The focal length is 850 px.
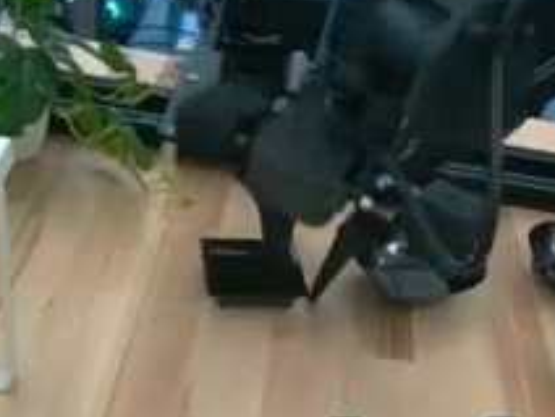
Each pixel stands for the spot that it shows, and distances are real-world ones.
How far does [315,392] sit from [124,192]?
0.758ft

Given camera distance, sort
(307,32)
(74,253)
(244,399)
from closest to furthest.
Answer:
(244,399), (74,253), (307,32)

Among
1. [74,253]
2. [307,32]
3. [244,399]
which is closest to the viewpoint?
[244,399]

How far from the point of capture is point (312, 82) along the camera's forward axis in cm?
46.5

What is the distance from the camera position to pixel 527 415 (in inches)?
18.49

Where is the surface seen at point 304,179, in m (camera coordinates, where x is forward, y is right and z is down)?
(0.433, 0.015, -0.013)

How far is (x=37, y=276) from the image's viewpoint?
20.67 inches

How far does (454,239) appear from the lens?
462 millimetres

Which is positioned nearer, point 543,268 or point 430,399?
point 430,399

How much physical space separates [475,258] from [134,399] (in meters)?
0.20

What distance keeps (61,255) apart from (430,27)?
0.920 feet

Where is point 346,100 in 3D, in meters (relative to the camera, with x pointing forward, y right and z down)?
(0.454, 0.038, -0.055)

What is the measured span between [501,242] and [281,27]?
22.4 cm

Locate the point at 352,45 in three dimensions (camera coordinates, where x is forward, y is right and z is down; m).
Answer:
(0.446, 0.039, -0.082)

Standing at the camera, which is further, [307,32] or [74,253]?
[307,32]

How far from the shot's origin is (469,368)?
1.638 feet

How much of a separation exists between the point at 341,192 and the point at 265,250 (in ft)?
0.40

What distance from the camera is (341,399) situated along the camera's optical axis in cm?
46.3

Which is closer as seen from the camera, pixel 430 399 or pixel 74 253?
pixel 430 399

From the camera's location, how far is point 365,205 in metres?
0.49

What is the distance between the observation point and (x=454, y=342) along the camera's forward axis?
1.708 feet

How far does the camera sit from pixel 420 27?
396 mm

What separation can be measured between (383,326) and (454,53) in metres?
0.20
